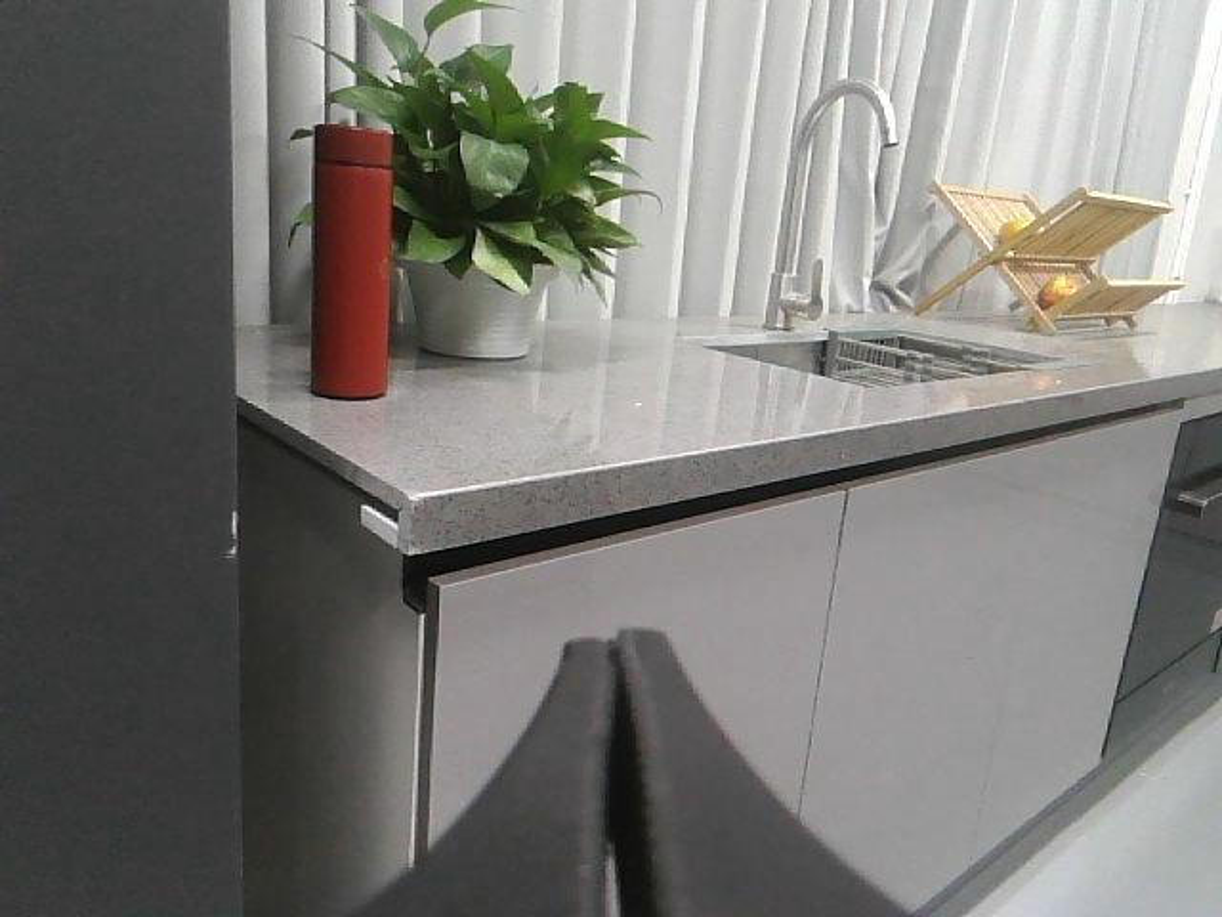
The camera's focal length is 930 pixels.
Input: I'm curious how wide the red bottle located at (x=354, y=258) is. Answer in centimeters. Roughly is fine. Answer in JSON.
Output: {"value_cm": 6}
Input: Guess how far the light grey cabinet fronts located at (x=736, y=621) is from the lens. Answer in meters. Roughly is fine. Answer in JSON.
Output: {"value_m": 0.87}
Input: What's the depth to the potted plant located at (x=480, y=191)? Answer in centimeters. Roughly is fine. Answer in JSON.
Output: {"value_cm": 92}
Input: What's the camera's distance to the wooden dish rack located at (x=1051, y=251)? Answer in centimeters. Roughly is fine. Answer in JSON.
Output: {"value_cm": 197}
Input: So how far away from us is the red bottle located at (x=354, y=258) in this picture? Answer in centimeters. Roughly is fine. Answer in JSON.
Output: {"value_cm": 79}
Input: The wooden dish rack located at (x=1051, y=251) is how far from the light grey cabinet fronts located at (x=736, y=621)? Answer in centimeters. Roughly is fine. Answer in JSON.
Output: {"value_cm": 147}
